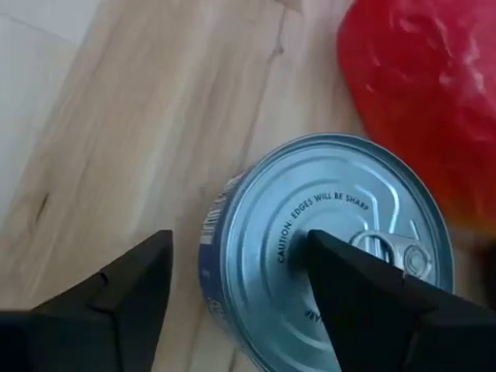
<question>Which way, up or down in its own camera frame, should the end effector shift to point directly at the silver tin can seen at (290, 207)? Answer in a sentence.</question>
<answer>To be aimed dead at the silver tin can seen at (290, 207), I should move in my camera view up.</answer>
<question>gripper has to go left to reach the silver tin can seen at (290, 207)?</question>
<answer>no</answer>
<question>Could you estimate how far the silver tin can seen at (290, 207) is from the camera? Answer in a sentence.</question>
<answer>From the look of it, the silver tin can seen at (290, 207) is 11 centimeters from the camera.</answer>
